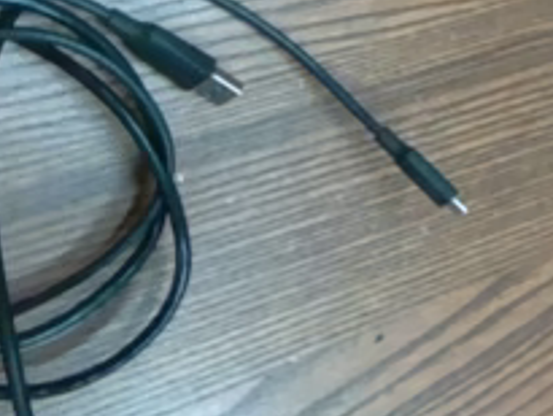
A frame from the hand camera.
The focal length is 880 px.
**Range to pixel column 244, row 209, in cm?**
31.1 cm.

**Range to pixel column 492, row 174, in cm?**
34.3 cm.

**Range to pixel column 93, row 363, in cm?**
30.4 cm.

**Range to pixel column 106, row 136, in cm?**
29.1 cm.

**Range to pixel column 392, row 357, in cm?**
34.2 cm.

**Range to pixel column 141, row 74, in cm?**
29.1 cm.

